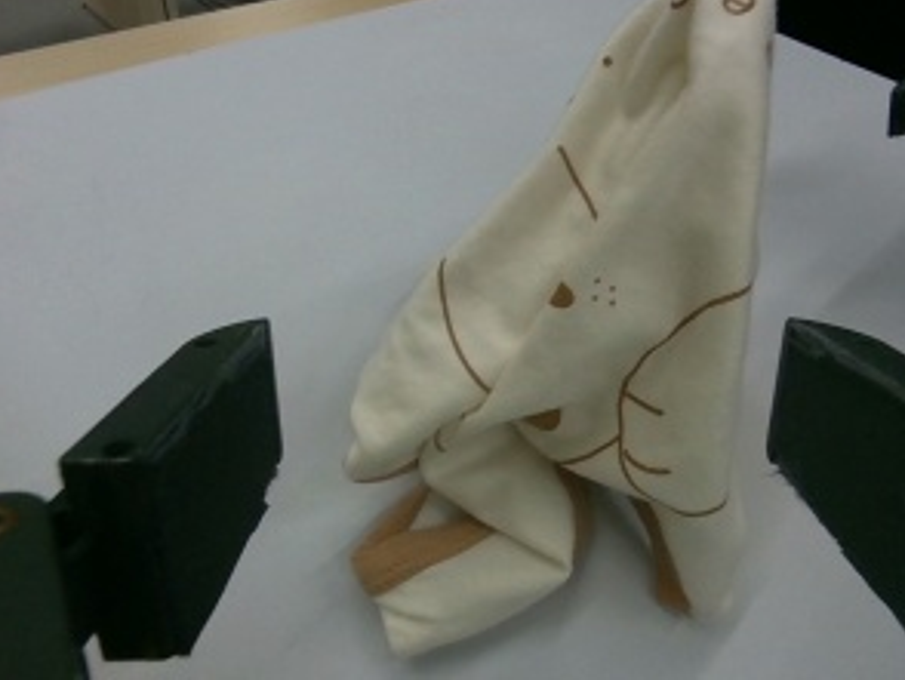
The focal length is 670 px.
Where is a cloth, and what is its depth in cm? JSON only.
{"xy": [552, 370], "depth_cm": 16.9}
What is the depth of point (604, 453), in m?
0.185
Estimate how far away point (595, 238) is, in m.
0.160
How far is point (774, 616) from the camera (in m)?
0.203
